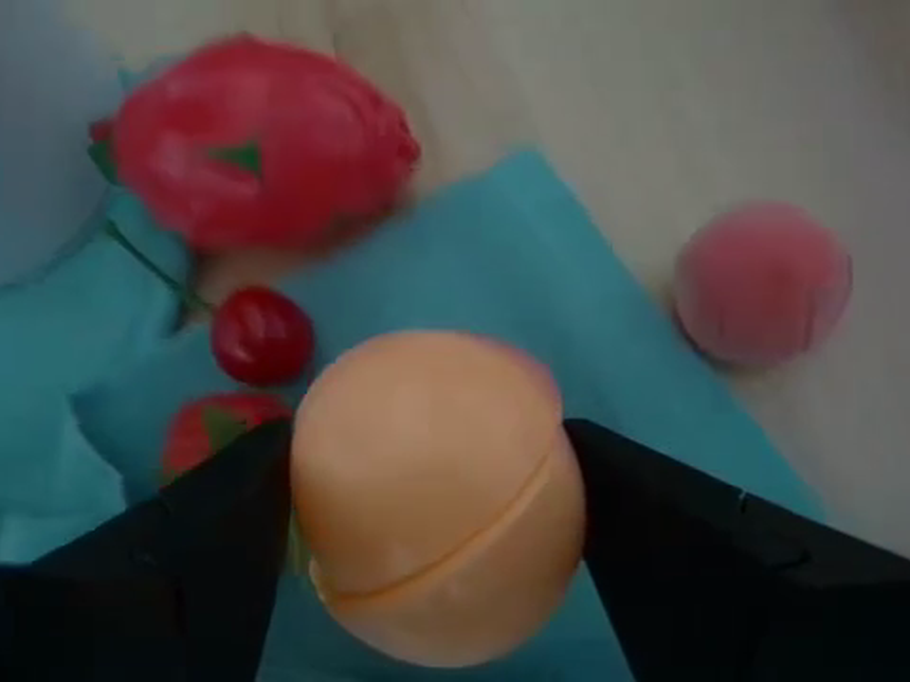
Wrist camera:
Where does the cherry located at (262, 336) lie vertically with respect to the gripper's line of approach, according to the wrist camera in metres?
up by 0.010 m
How far left/right, up/down and in/out from the fingertips is the larger red fruit located at (258, 141) in metres?
left by 0.034 m / up by 0.052 m / forward by 0.037 m
Based on this wrist cam shot, is the cherry located at (262, 336) left of where the TCP is now?
yep
In the direction the gripper is pointing, how far off is the cherry located at (262, 336) in metres?
0.035 m
please estimate depth for the round orange fruit located at (436, 497)
(in metres)
0.083 m
